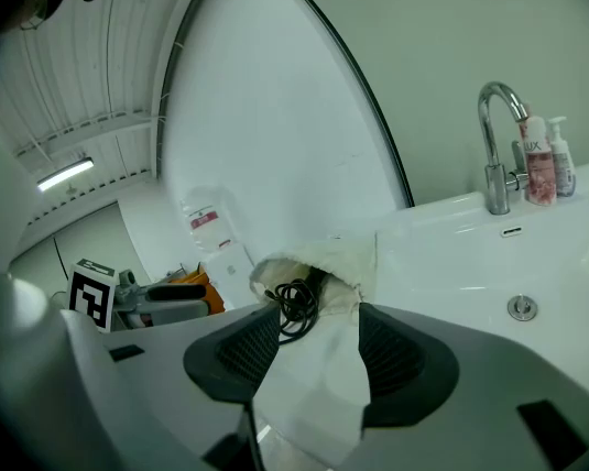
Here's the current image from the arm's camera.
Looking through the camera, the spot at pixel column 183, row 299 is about 21.6 cm away.
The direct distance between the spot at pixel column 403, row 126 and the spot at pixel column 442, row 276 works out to 46.8 cm.
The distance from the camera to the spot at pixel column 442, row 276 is 28.2 cm.
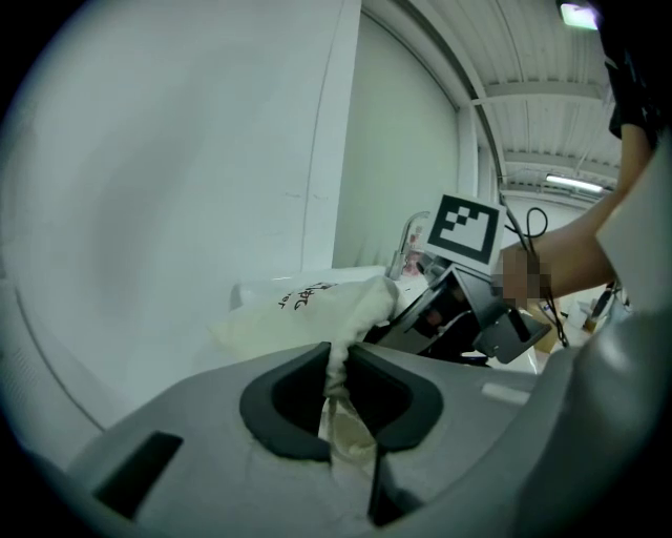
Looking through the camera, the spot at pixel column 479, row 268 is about 9.4 cm away.
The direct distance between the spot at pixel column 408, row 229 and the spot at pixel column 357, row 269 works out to 23.5 cm.
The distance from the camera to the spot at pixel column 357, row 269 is 53.2 cm.
